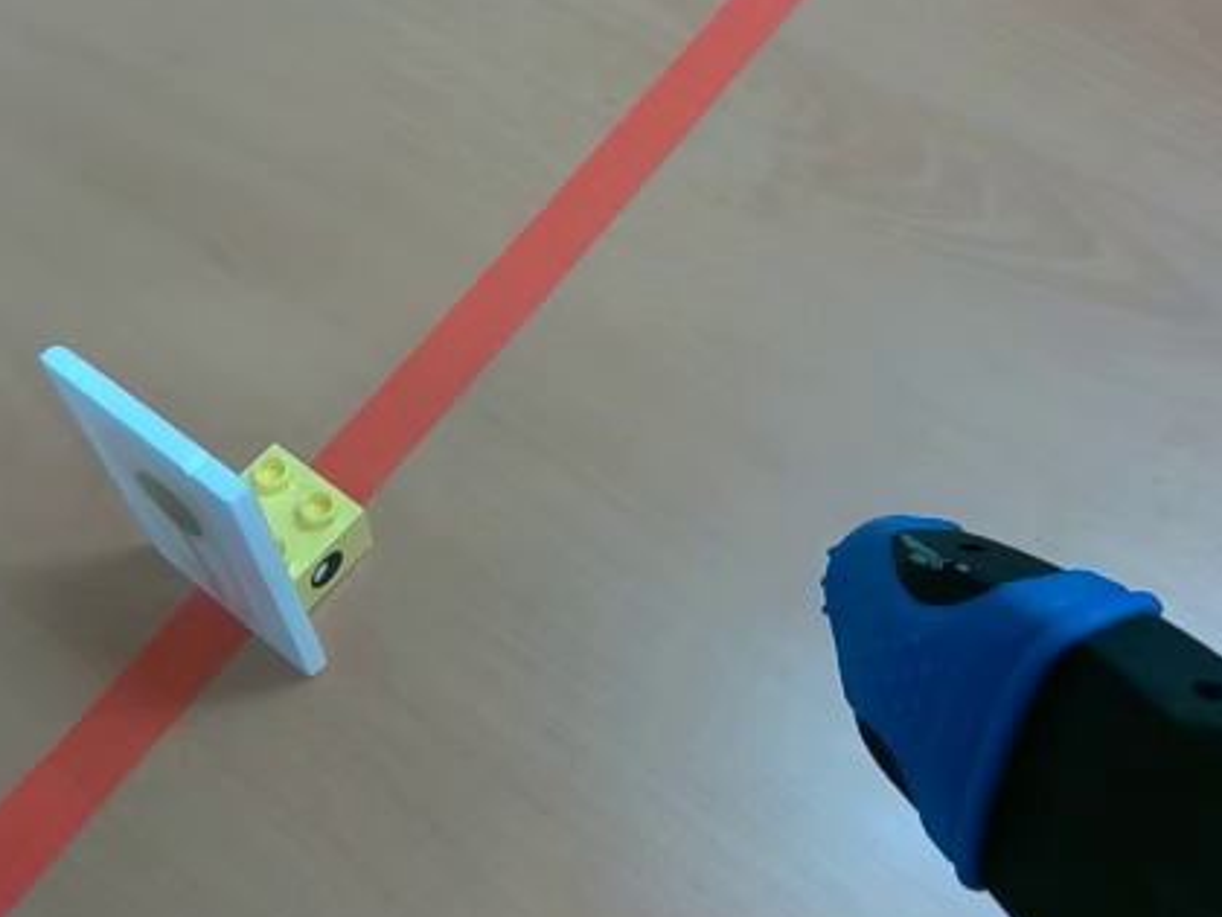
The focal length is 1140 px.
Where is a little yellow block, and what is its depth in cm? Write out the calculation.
Location: (321, 528)
Edges: (281, 447), (340, 573)
Apparent span = √((340 − 281)² + (573 − 447)²) = 139 px
Real span ≈ 3.5 cm
Depth = focal length × real span ÷ apparent span = 1140 × 3.5 ÷ 139 = 28.7 cm
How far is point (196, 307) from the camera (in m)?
0.339
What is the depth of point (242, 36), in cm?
38.7
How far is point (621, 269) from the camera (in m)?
0.337
